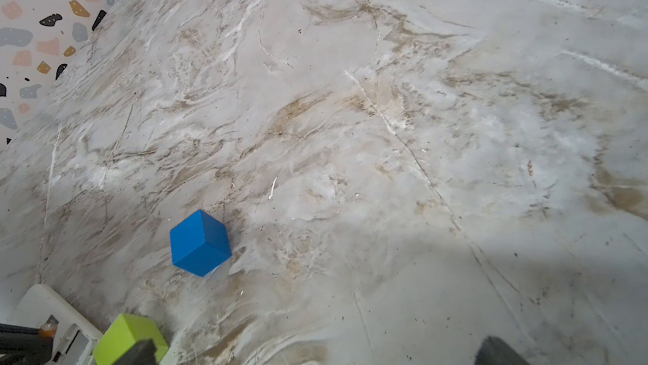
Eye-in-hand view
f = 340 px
> In a sideways sweep starting at the far right edge of the camera view, does the gripper line up with the blue cube at pixel (197, 237) after or before its current spot?
after
> Does the blue cube at pixel (197, 237) come after or before the image centre in a right-to-left scan?
after
